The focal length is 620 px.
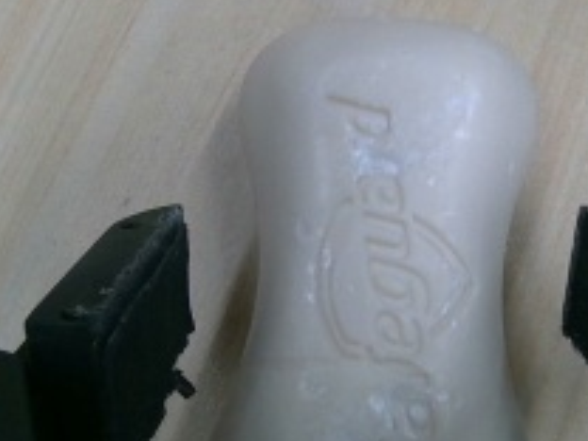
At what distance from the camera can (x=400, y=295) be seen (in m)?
0.088

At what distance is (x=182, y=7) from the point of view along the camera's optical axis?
13.3 centimetres

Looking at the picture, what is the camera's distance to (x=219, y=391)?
0.390 feet

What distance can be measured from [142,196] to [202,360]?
0.035 metres

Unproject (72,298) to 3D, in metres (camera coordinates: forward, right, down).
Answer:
(0.070, -0.025, 0.009)

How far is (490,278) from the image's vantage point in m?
0.092

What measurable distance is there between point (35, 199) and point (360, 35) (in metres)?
0.075

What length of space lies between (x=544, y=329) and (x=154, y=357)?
0.075 m

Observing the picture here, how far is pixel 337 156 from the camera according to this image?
0.305 feet

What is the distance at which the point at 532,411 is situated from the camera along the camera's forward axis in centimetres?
11.3

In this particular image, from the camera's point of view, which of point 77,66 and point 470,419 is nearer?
point 470,419

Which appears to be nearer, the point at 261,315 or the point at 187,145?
the point at 261,315

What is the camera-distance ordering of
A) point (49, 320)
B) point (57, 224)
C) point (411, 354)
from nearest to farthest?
point (49, 320)
point (411, 354)
point (57, 224)

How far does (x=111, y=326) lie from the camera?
0.069 metres

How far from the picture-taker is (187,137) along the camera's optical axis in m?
0.128

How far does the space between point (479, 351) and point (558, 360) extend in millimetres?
36

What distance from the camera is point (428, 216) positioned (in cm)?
9.1

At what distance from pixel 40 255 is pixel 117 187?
20 mm

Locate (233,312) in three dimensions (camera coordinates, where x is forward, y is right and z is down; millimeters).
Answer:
(121, -12, 18)

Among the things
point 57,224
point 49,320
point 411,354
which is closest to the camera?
point 49,320

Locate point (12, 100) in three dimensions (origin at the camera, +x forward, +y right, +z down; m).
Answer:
(0.133, -0.060, -0.026)

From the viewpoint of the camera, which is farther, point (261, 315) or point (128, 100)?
point (128, 100)
